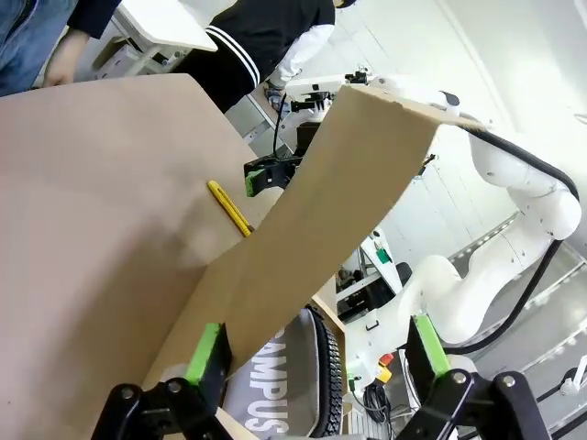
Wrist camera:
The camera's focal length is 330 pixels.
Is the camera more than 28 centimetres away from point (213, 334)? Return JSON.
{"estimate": false}
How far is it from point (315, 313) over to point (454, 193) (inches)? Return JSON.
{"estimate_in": 136.6}
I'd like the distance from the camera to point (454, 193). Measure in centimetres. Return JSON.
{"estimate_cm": 332.9}
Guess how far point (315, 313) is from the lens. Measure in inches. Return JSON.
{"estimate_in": 13.8}
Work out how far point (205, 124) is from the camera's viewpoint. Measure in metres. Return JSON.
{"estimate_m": 0.626}
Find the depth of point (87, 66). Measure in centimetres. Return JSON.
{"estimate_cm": 173.1}
